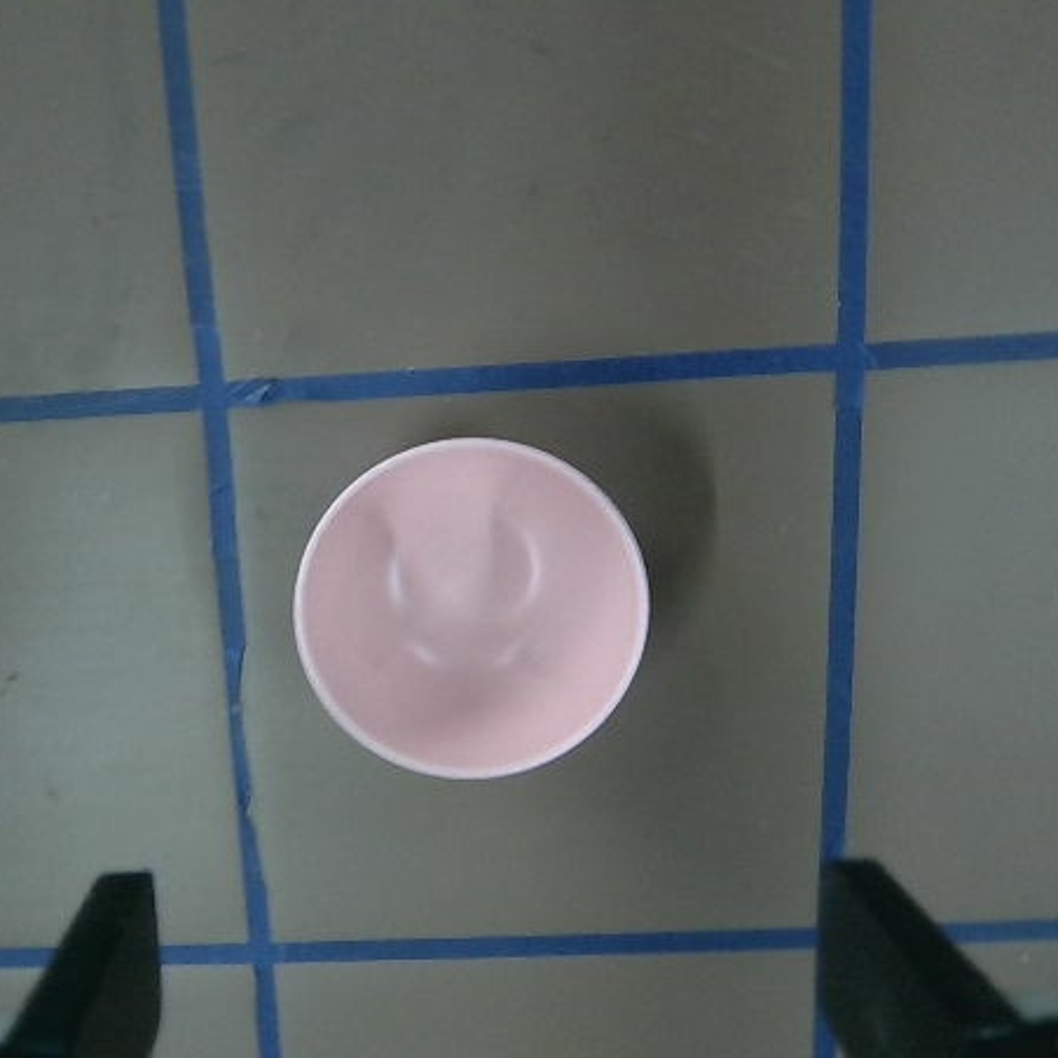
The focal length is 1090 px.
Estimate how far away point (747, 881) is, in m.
0.441
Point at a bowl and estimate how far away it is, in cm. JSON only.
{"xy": [471, 614], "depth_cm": 41.9}
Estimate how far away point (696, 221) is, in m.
0.386
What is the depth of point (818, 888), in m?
0.440
